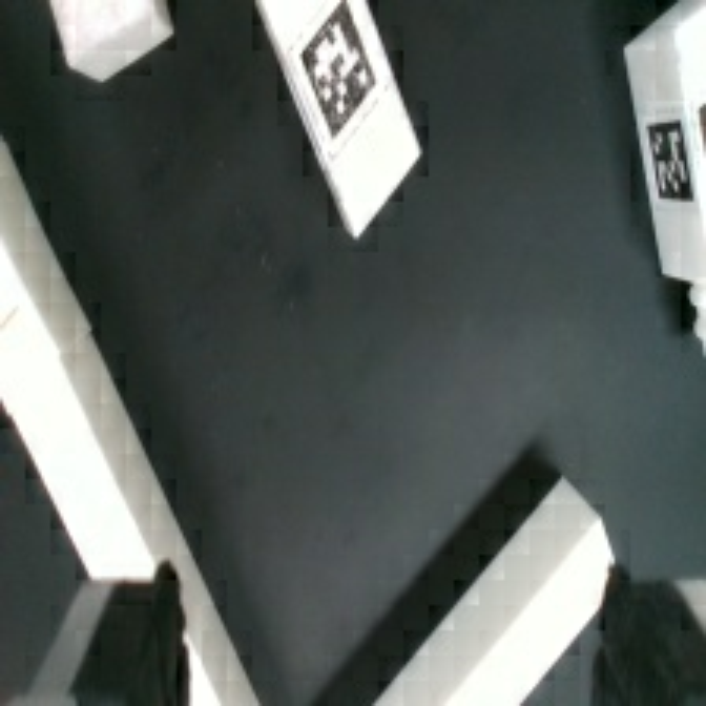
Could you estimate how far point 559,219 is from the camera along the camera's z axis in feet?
0.74

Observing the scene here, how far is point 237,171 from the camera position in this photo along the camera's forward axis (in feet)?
0.67

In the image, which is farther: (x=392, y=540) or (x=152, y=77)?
(x=392, y=540)

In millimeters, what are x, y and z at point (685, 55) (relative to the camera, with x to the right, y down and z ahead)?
(127, -64, 192)

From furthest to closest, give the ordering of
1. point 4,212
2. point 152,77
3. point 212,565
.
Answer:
1. point 212,565
2. point 152,77
3. point 4,212

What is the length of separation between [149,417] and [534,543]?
0.17 metres

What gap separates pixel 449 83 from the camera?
212mm

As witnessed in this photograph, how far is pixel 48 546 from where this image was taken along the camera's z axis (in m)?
0.21

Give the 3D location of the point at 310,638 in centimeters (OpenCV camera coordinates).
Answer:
(-2.2, 7.5, 22.8)

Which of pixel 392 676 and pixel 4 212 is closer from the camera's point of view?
pixel 4 212

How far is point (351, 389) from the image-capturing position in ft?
0.72

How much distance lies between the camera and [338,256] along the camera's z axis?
0.696ft

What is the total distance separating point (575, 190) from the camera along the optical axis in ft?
0.74

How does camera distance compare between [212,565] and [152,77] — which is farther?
[212,565]

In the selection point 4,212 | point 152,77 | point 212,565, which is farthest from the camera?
point 212,565

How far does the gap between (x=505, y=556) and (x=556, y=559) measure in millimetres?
23

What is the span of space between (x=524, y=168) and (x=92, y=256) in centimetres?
18.2

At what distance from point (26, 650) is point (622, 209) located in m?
0.28

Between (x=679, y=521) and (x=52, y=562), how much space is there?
0.29 m

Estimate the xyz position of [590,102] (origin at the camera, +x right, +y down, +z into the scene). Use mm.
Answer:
(103, -61, 221)

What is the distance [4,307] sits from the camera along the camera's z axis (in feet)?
0.55

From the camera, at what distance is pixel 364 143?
179 millimetres

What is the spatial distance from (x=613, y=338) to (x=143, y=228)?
0.21 meters
